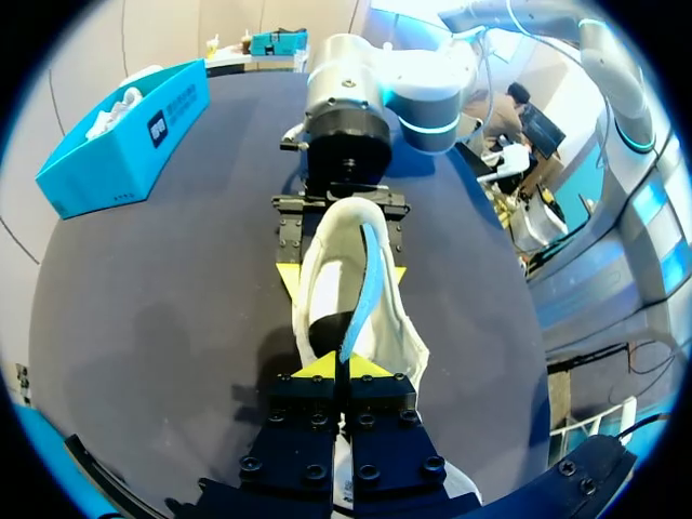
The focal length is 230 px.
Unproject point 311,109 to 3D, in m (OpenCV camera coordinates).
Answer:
(-0.035, -0.167, 0.204)

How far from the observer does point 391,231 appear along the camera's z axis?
21.4 centimetres

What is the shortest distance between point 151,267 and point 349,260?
0.802 feet

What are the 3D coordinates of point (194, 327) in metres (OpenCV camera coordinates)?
(-0.155, 0.064, 0.194)

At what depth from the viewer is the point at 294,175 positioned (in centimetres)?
31.8

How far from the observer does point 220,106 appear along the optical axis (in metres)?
0.399

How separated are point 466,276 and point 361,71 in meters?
0.307

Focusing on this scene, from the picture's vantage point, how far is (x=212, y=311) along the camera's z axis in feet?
0.678

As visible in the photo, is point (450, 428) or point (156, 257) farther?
point (156, 257)

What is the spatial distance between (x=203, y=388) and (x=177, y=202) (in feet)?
0.819

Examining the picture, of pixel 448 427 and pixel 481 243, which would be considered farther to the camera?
pixel 481 243

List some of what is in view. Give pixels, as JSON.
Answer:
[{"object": "blue insole", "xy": [362, 293]}]

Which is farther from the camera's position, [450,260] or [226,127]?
[226,127]

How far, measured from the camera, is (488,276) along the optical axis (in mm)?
306

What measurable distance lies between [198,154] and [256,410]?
1.309 ft

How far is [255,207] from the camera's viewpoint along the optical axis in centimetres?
27.8

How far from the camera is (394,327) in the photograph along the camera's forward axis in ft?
0.468

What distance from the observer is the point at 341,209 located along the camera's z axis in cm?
14.7
